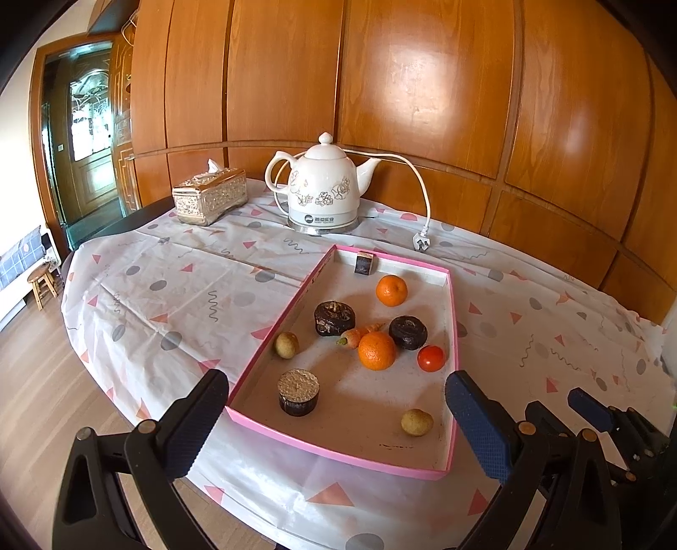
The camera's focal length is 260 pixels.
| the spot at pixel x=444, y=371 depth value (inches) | 10 |
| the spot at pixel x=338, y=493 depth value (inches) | 6 |
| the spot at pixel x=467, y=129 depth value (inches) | 16 |
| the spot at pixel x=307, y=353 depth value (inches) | 11 |
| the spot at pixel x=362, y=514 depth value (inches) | 6 |
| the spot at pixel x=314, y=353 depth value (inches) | 11 |
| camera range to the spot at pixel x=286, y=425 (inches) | 8 |
